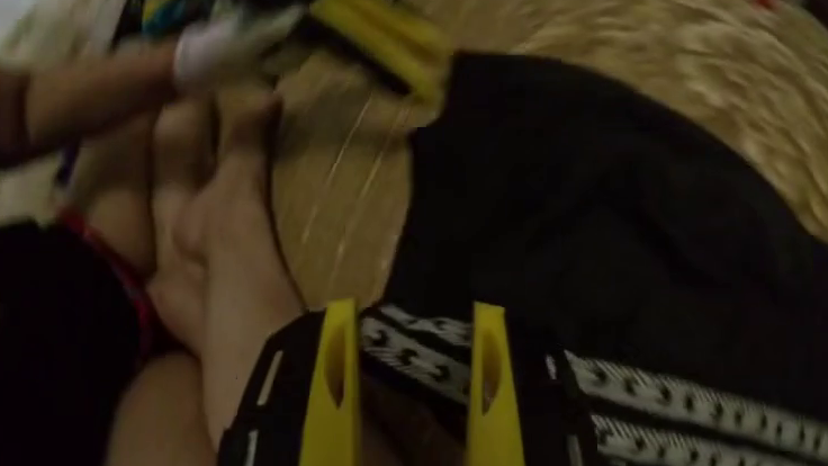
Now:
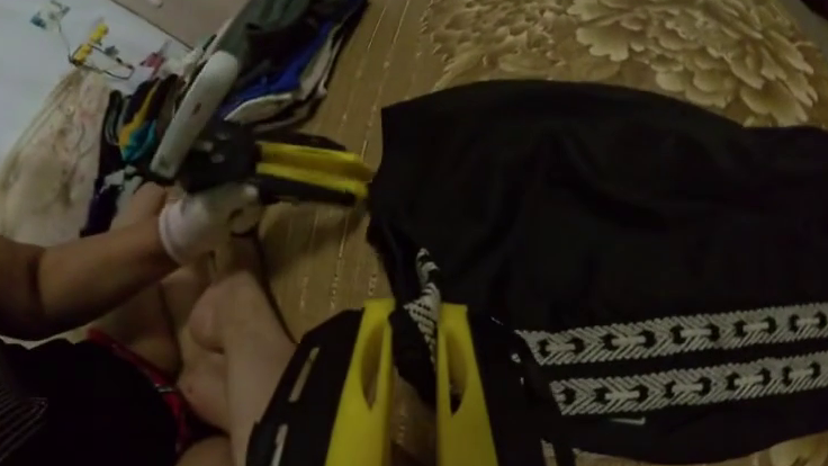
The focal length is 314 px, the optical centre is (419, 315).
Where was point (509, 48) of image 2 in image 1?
[607, 42]
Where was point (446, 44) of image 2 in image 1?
[539, 10]
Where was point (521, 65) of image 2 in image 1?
[616, 64]
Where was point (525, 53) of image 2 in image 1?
[623, 54]
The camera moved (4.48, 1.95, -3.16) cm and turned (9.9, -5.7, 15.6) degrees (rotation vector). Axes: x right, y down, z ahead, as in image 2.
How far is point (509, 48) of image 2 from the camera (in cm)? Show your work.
Match in image 1: (607, 42)
Lens distortion: too large to triangulate
Depth by eye ≈ 32.6 cm
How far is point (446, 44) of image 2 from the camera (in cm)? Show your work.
Match in image 1: (539, 10)
Lens distortion: too large to triangulate
Depth by eye ≈ 38.6 cm
